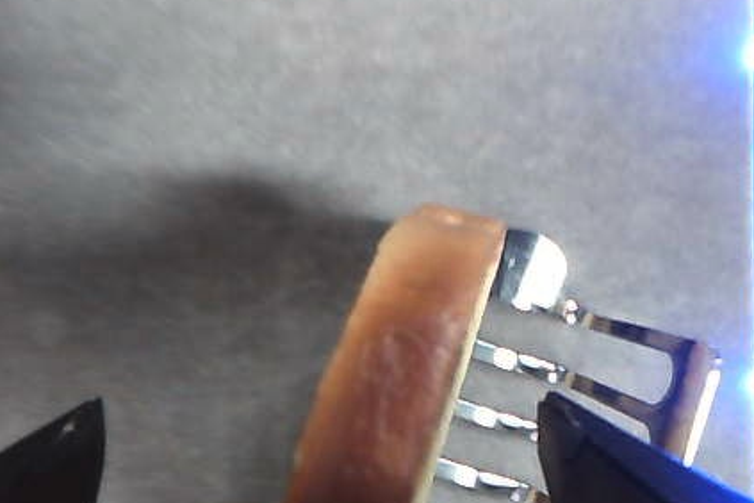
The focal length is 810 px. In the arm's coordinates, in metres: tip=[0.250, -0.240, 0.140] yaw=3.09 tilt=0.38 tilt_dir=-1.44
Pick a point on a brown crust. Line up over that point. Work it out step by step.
Brown crust: pixel (362, 455)
Where the gripper would land: (334, 432)
Error right in the image ≈ 0.005 m
Error up in the image ≈ -0.004 m
Image right, in the arm's axes = (cos(yaw), sin(yaw)) = (cos(3.09), sin(3.09)) = (-0.999, 0.052)
Image up, in the arm's axes = (-sin(yaw), cos(yaw)) = (-0.052, -0.999)
Move = error right × image right + error up × image up = 0.005 × (-0.999, 0.052) + (-0.004) × (-0.052, -0.999) = (-0.005, 0.004) m
Target = tip + move = (0.250, -0.240) + (-0.005, 0.004) = (0.245, -0.236) m
Distance to move = √((-0.005)² + 0.004²) = 0.006 m
Lined up before the move (within 0.02 m)? 0.006 < 0.02, so yes
